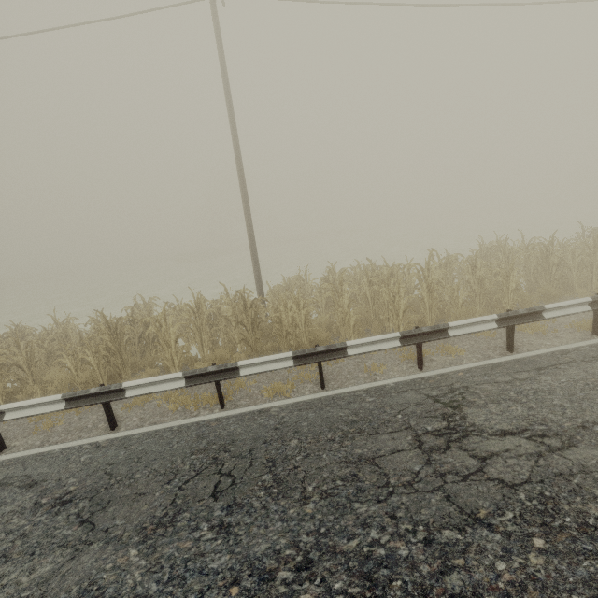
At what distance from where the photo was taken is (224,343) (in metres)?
8.66

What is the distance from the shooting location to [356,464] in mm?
3719

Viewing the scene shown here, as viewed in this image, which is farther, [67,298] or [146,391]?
[67,298]

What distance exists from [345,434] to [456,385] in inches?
88.3

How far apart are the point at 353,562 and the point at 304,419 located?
226cm

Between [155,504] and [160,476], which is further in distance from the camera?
[160,476]

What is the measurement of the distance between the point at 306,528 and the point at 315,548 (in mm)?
221

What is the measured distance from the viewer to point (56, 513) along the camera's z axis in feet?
12.1

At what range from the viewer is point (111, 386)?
521 centimetres

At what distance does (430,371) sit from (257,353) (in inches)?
167

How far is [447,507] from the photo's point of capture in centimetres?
301

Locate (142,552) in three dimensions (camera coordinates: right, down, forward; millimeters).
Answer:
(-1577, 2557, 3014)

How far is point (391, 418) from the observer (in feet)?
14.8

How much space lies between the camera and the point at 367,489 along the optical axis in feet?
11.0

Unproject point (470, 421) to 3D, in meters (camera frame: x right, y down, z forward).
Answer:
(2.39, 1.72, 4.18)

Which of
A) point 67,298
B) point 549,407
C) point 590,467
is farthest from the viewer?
point 67,298

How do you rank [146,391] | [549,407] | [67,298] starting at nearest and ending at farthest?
1. [549,407]
2. [146,391]
3. [67,298]

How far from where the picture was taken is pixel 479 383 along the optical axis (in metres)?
5.08

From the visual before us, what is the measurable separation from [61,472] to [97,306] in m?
24.0

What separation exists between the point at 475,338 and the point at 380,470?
197 inches

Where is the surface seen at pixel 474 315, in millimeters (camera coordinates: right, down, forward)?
(4626, 432, 7895)

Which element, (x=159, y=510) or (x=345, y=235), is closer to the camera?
(x=159, y=510)
